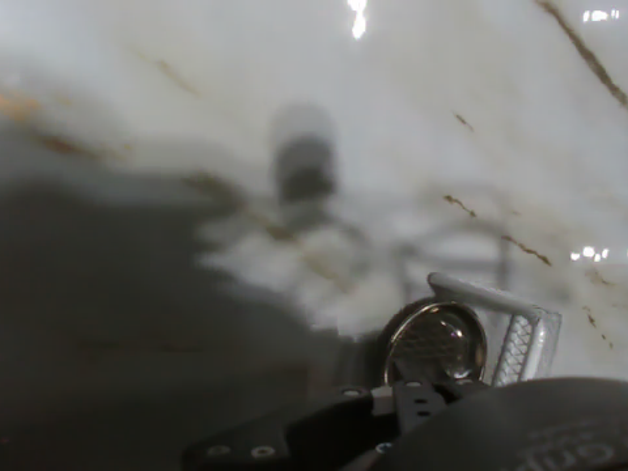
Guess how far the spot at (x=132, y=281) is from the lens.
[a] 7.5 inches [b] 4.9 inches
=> [a] 7.5 inches
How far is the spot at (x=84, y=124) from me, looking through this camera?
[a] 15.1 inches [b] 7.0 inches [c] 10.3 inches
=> [b] 7.0 inches
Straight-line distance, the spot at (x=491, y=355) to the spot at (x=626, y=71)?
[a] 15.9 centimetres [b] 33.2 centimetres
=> [a] 15.9 centimetres
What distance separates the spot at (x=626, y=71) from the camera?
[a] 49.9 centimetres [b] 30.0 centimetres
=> [b] 30.0 centimetres
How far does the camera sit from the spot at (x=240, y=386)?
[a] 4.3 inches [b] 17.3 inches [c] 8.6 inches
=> [c] 8.6 inches
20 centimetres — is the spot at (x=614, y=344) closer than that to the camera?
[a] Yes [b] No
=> [b] No
